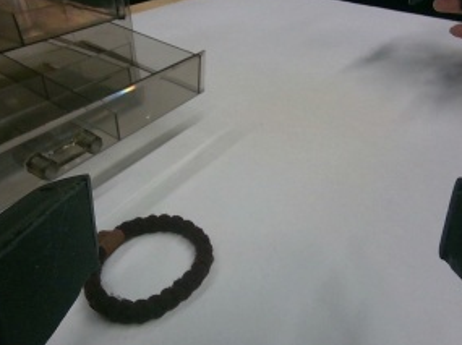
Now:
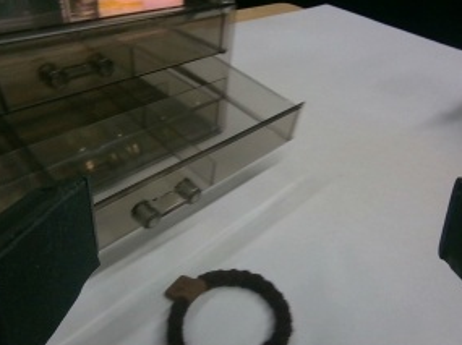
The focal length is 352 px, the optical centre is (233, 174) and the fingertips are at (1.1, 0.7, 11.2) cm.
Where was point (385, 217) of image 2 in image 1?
[306, 153]
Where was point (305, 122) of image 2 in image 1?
[215, 74]
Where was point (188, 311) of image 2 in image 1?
[107, 261]
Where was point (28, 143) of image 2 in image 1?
out of view
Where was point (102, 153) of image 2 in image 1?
[4, 126]
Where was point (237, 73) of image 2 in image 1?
[140, 36]
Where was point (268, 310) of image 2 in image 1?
[190, 247]
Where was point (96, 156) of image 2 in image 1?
out of view
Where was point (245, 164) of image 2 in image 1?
[154, 118]
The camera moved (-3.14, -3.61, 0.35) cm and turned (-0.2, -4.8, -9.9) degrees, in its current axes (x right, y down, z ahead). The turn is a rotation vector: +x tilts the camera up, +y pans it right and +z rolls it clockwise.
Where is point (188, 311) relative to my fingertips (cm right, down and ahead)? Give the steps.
Same point in image 1: (107, 261)
Lens distortion: small
Corrected for the turn = (107, 261) rotated by (0.2, 4.8, 9.9) degrees = (127, 238)
Disparity in y = 238 - 311 = -73 px
Pixels from centre = 238 - 174 = 64 px
Depth = (focal length · move down - pixels from centre · move ahead) / disparity = (352 · (-3.61) - 64 · 0.35) / (-73) = (-1270.72 - 22.4) / (-73) = -1293.12 / (-73) = 17.7 cm
Right of the camera = (x - centre x) · depth / focal length = (188 - 233) · 17.7 / 352 = -2.3 cm
Down from the camera = (y - centre y) · depth / focal length = (311 - 174) · 17.7 / 352 = 6.9 cm
Offset = (right, down, depth) - fingertips = (-2.3, 6.9, 17.7) - (1.1, 0.7, 11.2) = (-3.4, 6.2, 6.5) cm
Would the fingertips close on that exact spot? no
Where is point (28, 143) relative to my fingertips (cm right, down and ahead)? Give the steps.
Same point in image 1: out of view, so can't triangulate
Depth ≈ 18.5 cm
Right of the camera = (x - centre x) · depth / focal length = (28 - 233) · 18.5 / 352 = -10.8 cm
Down from the camera = (y - centre y) · depth / focal length = (143 - 174) · 18.5 / 352 = -1.6 cm
Offset = (right, down, depth) - fingertips = (-10.8, -1.6, 18.5) - (1.1, 0.7, 11.2) = (-11.9, -2.3, 7.3) cm
Would the fingertips close on that exact spot? no
